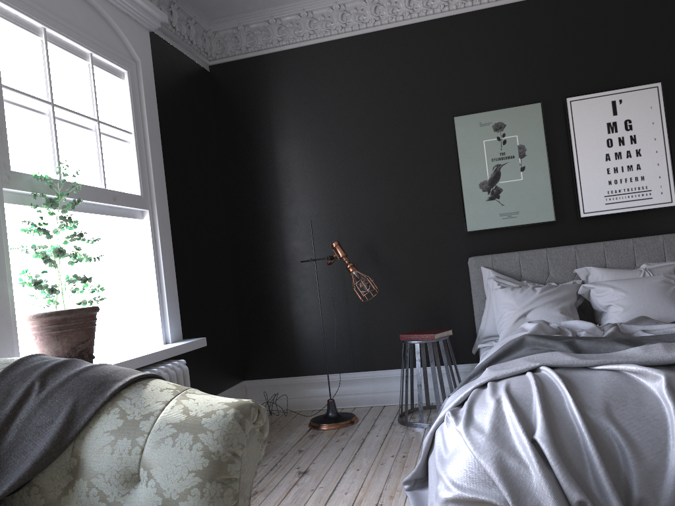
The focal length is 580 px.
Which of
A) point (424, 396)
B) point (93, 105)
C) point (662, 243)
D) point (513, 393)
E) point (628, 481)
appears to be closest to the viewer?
point (628, 481)

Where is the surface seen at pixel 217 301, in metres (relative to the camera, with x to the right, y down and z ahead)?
(-1.13, 0.34, 5.47)

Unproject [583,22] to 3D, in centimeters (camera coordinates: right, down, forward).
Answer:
(215, -212, 511)

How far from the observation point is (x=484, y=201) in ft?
17.3

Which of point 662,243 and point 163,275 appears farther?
point 662,243

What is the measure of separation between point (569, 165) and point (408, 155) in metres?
1.42

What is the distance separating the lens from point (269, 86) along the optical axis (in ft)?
18.9

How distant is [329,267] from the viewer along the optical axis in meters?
5.65

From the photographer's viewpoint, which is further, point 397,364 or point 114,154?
point 397,364

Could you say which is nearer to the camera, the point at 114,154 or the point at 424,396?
the point at 114,154

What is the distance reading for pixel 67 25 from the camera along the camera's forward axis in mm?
3597

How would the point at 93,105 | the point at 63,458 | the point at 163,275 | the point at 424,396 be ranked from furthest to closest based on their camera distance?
the point at 424,396 → the point at 163,275 → the point at 93,105 → the point at 63,458

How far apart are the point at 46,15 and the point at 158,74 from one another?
1.48 metres

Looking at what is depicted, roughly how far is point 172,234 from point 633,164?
12.9 ft

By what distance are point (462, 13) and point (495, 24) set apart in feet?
1.04

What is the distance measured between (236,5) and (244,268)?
2505mm

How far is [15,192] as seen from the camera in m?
3.07

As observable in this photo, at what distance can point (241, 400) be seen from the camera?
1699 millimetres

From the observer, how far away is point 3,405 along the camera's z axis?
164 centimetres

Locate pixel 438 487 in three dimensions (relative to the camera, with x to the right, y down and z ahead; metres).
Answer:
(0.47, 1.04, 2.71)

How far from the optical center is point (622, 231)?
16.6 feet

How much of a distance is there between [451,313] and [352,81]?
7.85 feet

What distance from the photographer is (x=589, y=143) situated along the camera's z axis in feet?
16.6
